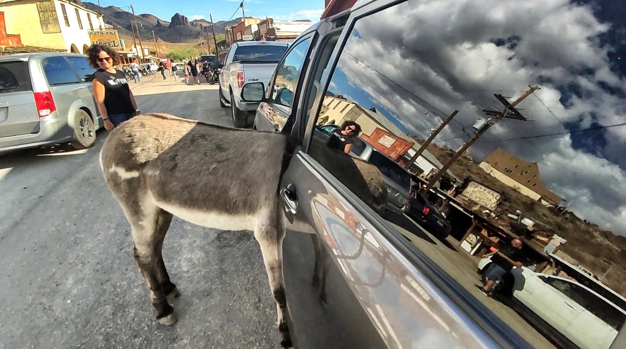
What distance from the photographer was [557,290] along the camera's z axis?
60 cm

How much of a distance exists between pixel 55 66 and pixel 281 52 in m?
5.02

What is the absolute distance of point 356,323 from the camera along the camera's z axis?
0.95 metres

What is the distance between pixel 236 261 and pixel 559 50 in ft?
9.46

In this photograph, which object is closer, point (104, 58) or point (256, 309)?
point (256, 309)

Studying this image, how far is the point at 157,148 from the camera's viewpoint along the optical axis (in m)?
2.07

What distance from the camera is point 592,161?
584mm

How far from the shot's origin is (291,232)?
5.11 feet

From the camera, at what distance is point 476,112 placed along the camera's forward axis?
29.8 inches

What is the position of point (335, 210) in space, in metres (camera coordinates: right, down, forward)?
(0.09, 0.14, 1.17)

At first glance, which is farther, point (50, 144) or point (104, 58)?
point (50, 144)

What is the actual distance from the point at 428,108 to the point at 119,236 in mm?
3642

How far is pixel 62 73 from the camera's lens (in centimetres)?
623

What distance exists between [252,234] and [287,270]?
70.2 inches

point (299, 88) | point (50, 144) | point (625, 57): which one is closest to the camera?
point (625, 57)

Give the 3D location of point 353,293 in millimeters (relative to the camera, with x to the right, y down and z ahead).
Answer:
(130, 386, 976)

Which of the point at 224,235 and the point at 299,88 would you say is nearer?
the point at 299,88

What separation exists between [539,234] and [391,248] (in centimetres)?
35

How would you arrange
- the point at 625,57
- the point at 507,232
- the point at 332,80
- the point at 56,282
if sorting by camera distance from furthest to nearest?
the point at 56,282 > the point at 332,80 > the point at 507,232 > the point at 625,57

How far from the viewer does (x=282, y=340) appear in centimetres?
203

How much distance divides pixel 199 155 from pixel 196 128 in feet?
1.07

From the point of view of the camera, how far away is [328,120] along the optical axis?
4.87 ft

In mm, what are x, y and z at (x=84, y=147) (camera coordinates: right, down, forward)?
(-4782, -573, 6316)
